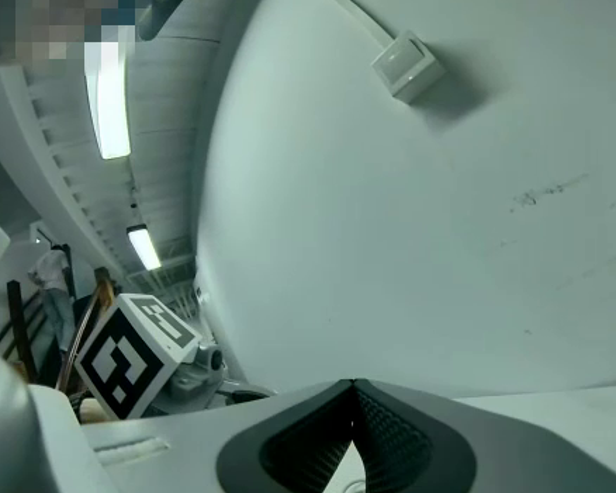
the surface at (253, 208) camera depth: 0.88 metres.
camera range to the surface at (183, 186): 2.30 metres.
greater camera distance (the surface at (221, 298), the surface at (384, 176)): The surface at (221, 298).
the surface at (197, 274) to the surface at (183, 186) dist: 1.63 metres.
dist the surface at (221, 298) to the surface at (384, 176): 2.14 metres.
